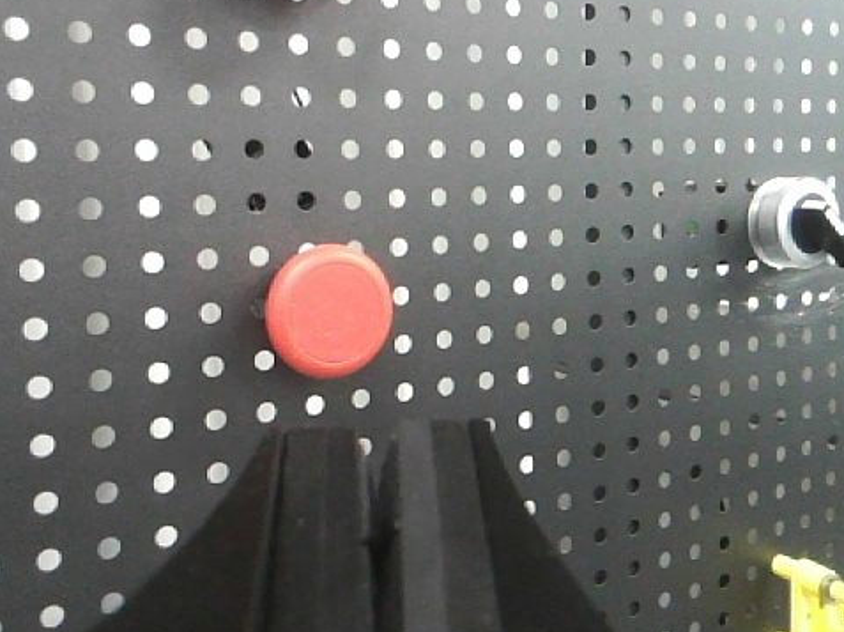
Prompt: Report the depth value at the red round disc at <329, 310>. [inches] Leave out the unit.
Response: 10.0

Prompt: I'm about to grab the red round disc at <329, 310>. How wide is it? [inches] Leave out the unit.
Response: 1.5

